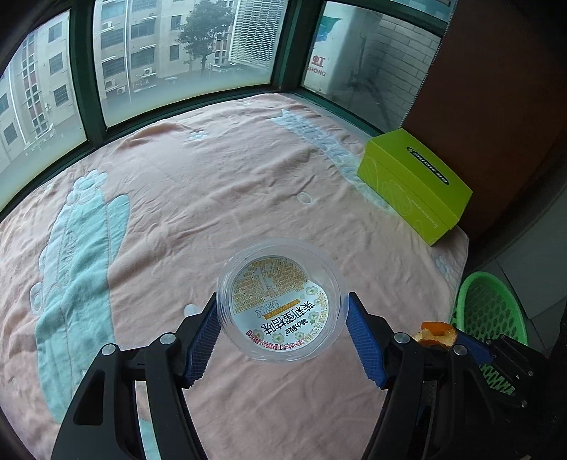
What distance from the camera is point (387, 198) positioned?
1.216ft

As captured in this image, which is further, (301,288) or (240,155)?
(240,155)

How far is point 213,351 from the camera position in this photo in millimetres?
196

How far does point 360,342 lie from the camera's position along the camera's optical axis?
8.9 centimetres

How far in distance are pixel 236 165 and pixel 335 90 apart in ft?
2.554

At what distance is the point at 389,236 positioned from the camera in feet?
1.071

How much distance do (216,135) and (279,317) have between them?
1.373ft

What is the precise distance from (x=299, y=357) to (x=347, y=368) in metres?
0.151

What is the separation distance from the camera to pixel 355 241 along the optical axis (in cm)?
30.8

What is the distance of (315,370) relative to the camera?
0.661 feet

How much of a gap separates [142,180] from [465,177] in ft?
2.066

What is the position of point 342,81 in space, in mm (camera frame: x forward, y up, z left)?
(773, 730, -273)

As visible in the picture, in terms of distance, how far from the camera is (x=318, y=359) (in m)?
0.209

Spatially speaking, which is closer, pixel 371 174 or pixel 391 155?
pixel 391 155

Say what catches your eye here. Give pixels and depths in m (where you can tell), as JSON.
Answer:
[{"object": "tissue box", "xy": [414, 184], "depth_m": 0.304}, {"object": "blanket", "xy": [219, 198], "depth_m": 0.309}, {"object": "clear plastic cup", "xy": [280, 300]}]

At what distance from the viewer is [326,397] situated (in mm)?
185

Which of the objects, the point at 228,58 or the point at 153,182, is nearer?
the point at 153,182

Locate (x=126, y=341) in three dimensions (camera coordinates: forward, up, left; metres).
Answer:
(0.177, -0.112, 0.174)
